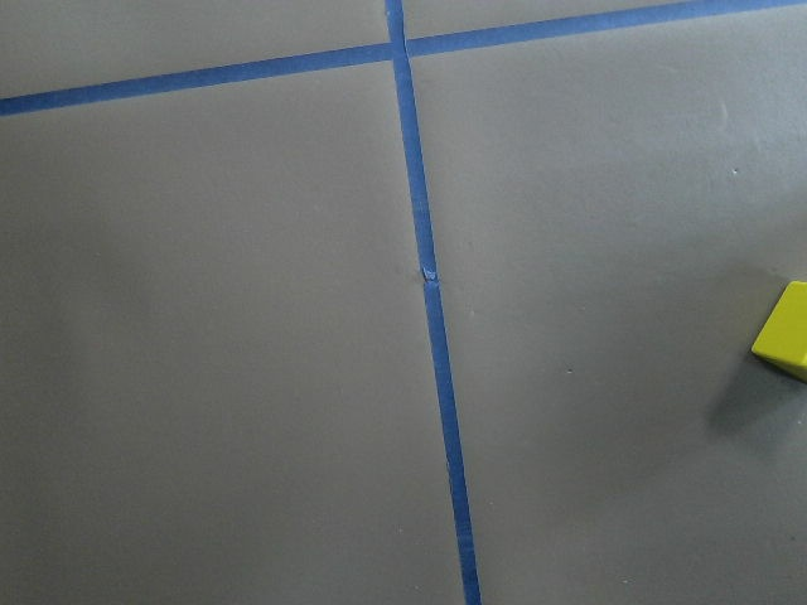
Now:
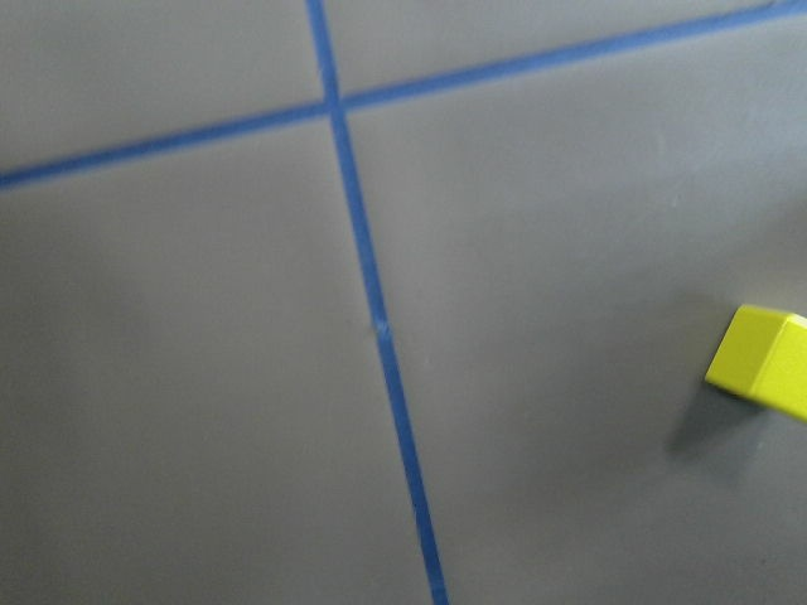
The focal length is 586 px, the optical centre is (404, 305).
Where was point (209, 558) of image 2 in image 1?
[240, 496]
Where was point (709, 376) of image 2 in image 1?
[755, 348]
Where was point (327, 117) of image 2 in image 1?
[390, 59]
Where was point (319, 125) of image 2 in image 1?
[382, 66]
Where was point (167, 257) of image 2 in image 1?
[220, 190]
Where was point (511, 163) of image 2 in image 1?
[572, 119]
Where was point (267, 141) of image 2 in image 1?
[330, 80]
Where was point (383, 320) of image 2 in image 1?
[432, 269]
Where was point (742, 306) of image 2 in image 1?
[793, 281]
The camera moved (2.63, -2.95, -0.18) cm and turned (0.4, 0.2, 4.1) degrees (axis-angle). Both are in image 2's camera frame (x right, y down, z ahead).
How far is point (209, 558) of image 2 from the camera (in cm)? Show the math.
In image 1: (240, 496)
Lens distortion: small
Corrected for the turn = (240, 496) rotated by (-0.4, -0.2, -4.1) degrees = (252, 512)
Parallax in y = 512 − 558 = -46 px
Pixels from centre = 512 − 305 = 207 px
Depth = (focal length × move down − pixels from centre × move ahead) / parallax = (586 × (-2.95) − 207 × (-0.18)) / (-46) = (-1728.7 − (-37.26)) / (-46) = -1691.44 / (-46) = 36.8 cm
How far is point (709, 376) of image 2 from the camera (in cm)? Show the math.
In image 1: (755, 348)
Lens distortion: small
Corrected for the turn = (755, 348) rotated by (-0.4, -0.2, -4.1) degrees = (755, 327)
Parallax in y = 327 − 376 = -49 px
Pixels from centre = 327 − 305 = 22 px
Depth = (focal length × move down − pixels from centre × move ahead) / parallax = (586 × (-2.95) − 22 × (-0.18)) / (-49) = (-1728.7 − (-3.96)) / (-49) = -1724.74 / (-49) = 35.2 cm
